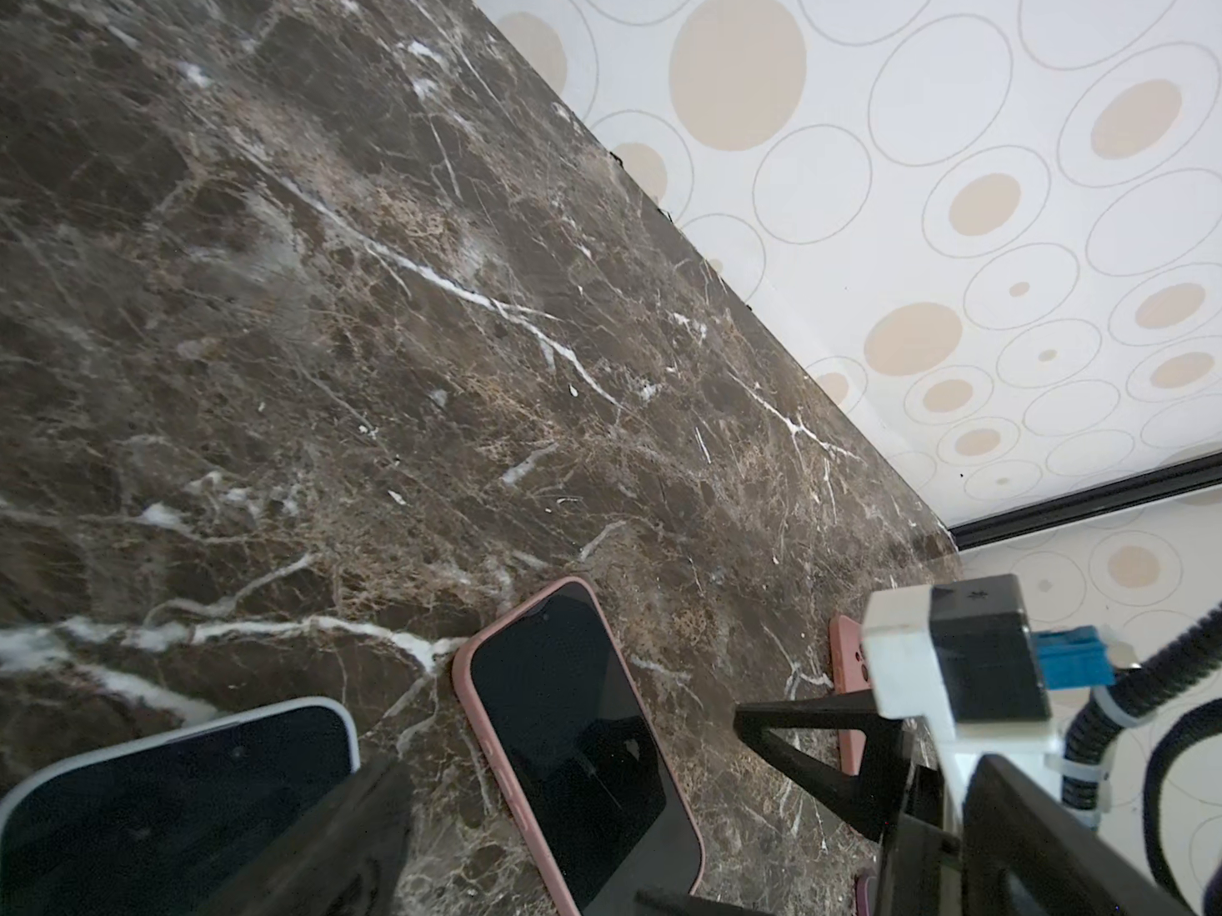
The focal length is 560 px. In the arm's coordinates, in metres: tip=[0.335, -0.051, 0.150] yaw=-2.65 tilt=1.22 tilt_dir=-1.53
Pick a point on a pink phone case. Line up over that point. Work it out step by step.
Pink phone case: at (465, 656)
Going straight down, the gripper lands at: (324, 815)
Gap right in the picture ≈ 0.031 m
Gap up in the picture ≈ 0.049 m
Picture right, in the arm's axes = (cos(yaw), sin(yaw)) = (cos(-2.65), sin(-2.65)) = (-0.882, -0.472)
Picture up, in the arm's axes = (-sin(yaw), cos(yaw)) = (0.472, -0.882)
Move = gap right * picture right + gap up * picture up = 0.031 * (-0.882, -0.472) + 0.049 * (0.472, -0.882) = (-0.004, -0.058) m
Target = tip + move = (0.335, -0.051) + (-0.004, -0.058) = (0.331, -0.109) m
Distance to move = sqrt((-0.004)^2 + (-0.058)^2) = 0.058 m
Lined up before moving (within 0.02 m)? 0.058 >= 0.02, so no
